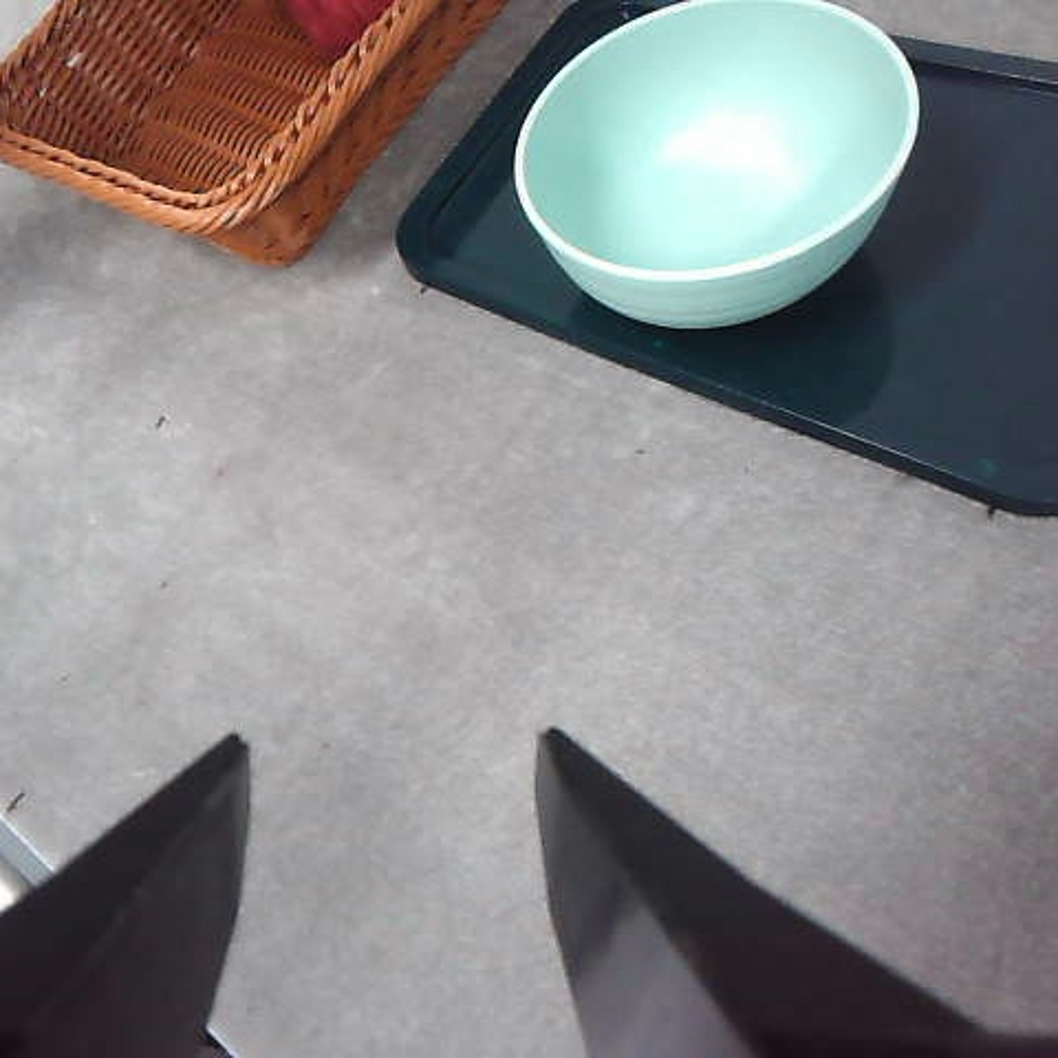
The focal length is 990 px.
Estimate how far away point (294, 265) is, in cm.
43.2
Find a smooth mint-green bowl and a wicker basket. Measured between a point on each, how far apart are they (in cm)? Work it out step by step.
Smooth mint-green bowl: at (710, 159), depth ~ 36.7 cm
Wicker basket: at (190, 115), depth ~ 49.1 cm
Offset in the image plane ~ 22.6 cm
Depth offset = 49.1 - 36.7 = 12.4 cm
Distance = sqrt(offset in the image plane**2 + depth offset**2) = sqrt(22.6**2 + 12.4**2) = 25.8 cm
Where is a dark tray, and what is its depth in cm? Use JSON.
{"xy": [926, 362], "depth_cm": 31.2}
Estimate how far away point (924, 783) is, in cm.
26.4
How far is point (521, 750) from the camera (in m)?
0.302
